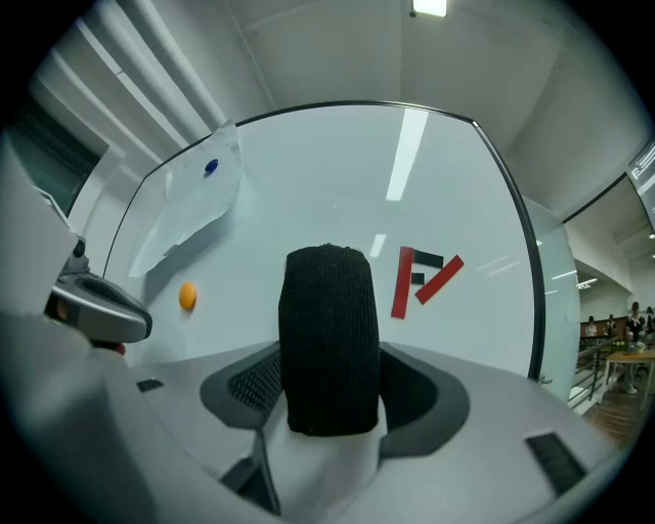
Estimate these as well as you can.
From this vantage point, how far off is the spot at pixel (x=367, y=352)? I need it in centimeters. The spot at pixel (x=367, y=352) sits about 7.7 cm away.
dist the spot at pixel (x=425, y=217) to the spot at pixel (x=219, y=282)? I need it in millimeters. ~209 mm
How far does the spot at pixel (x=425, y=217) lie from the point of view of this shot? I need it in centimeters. Somewhere near 12.4 cm.
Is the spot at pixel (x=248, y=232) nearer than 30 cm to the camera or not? Yes
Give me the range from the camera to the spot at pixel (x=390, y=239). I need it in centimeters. It's roughly 12.3 cm from the lens.
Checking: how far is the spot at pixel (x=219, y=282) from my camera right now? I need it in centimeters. Estimated at 13.8 cm.
